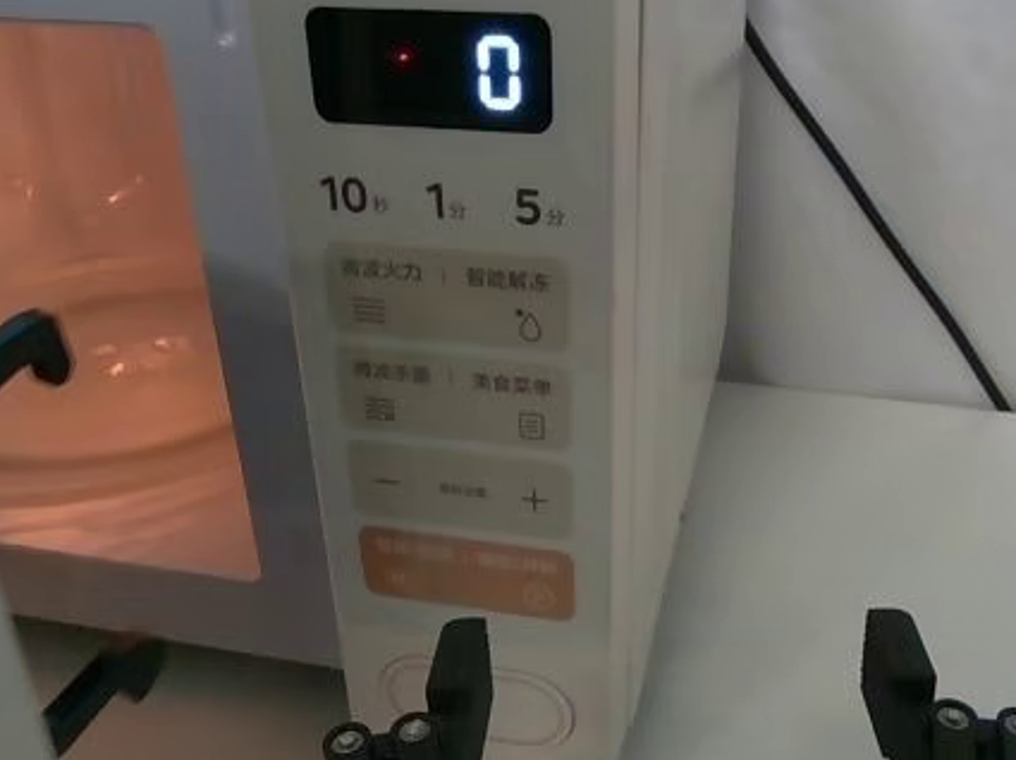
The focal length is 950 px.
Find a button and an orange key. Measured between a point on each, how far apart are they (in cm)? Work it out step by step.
Button: at (519, 715), depth: about 26.8 cm
Orange key: at (469, 572), depth: about 24.9 cm
Gap in the image plane: about 4.7 cm
Depth gap = 26.8 - 24.9 = 1.9 cm
Distance = sqrt(gap in the image plane^2 + depth gap^2) = sqrt(4.7^2 + 1.9^2) = 5.1 cm
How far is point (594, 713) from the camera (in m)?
0.263
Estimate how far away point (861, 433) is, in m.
0.494
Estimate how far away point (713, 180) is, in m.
0.372
